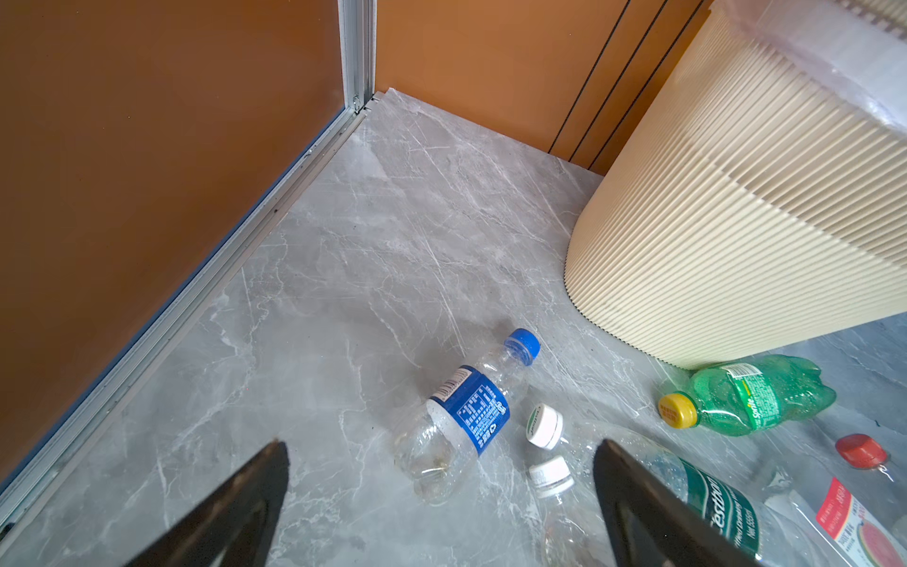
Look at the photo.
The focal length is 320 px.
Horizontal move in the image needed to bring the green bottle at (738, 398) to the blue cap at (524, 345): left.
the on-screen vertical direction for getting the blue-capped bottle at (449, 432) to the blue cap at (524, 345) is up
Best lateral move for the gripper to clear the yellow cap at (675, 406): left.
